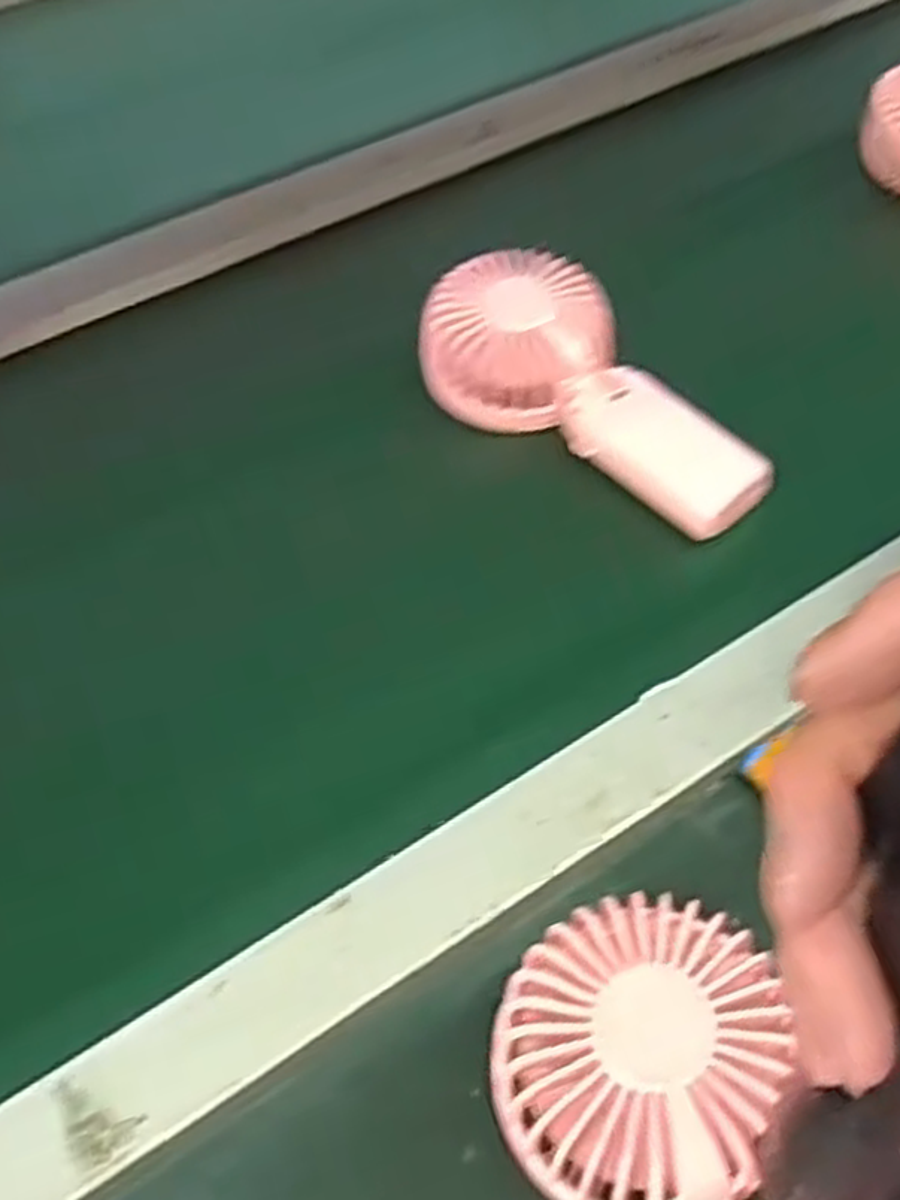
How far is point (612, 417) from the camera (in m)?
0.48
